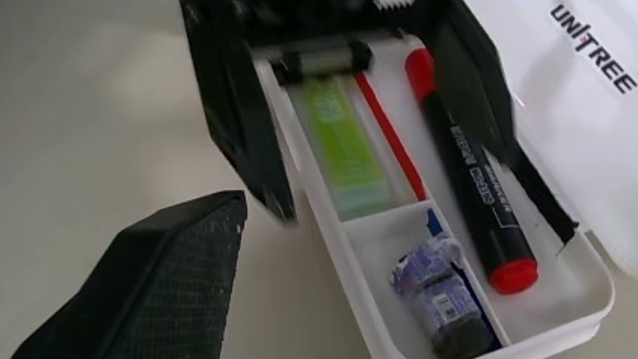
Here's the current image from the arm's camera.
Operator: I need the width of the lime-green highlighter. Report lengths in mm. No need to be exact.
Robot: 19
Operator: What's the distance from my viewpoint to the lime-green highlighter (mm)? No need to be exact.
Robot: 196
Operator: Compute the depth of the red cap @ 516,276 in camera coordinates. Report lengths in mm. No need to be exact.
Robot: 187
